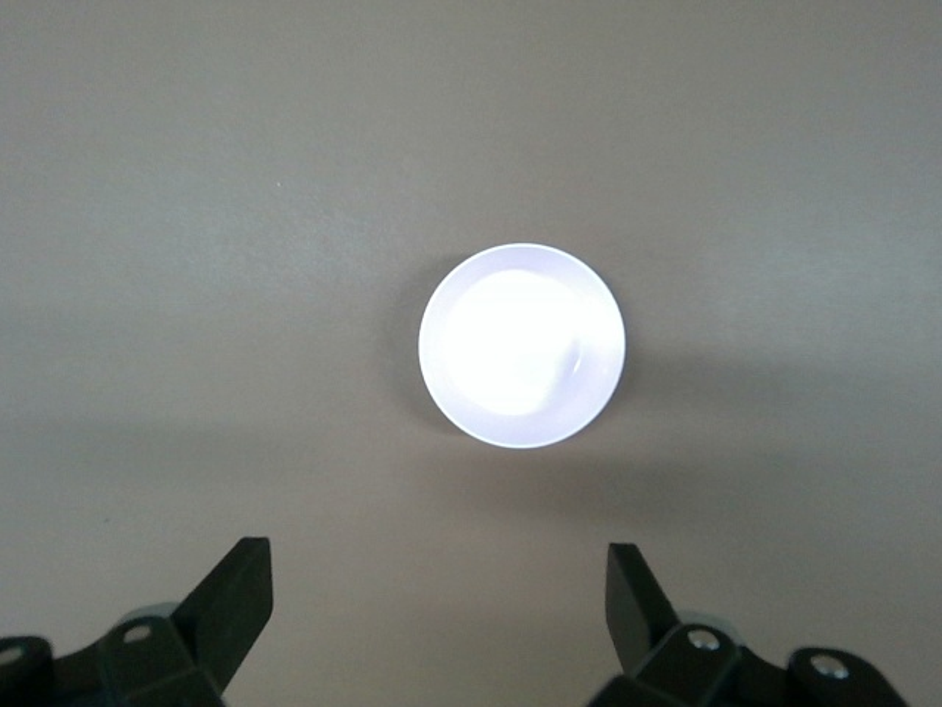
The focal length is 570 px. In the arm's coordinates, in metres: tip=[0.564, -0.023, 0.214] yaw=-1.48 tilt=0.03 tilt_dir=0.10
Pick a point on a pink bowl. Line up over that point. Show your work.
Pink bowl: pixel (523, 346)
Spot straight below the gripper: (461, 433)
Error right in the picture ≈ 0.042 m
Error up in the picture ≈ 0.057 m
Picture right, in the arm's axes = (cos(yaw), sin(yaw)) = (cos(-1.48), sin(-1.48)) = (0.091, -0.996)
Picture up, in the arm's axes = (-sin(yaw), cos(yaw)) = (0.996, 0.091)
Move = error right · picture right + error up · picture up = 0.042 · (0.091, -0.996) + 0.057 · (0.996, 0.091) = (0.061, -0.037) m
Goal = tip + move = (0.564, -0.023) + (0.061, -0.037) = (0.625, -0.060) m
Length of the move = √(0.061² + (-0.037)²) = 0.071 m
Lined up already (within 0.02 m)? 0.071 ≥ 0.02, so no
